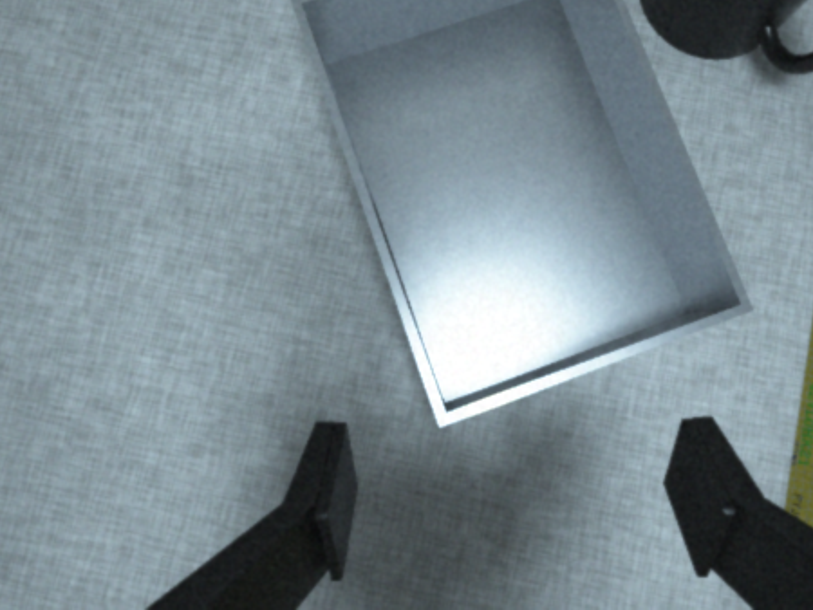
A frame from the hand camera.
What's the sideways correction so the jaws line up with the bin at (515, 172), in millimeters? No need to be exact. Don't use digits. Twenty-two millimetres to the right.
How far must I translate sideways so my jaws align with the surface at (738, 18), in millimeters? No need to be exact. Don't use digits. One hundred thirty-four millimetres to the right.
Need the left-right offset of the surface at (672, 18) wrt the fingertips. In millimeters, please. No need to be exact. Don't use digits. One hundred ten millimetres to the right.
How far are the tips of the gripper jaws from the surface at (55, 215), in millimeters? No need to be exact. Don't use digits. Three hundred twelve millimetres.
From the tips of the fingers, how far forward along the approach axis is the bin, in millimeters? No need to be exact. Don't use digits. Two hundred twenty-three millimetres.
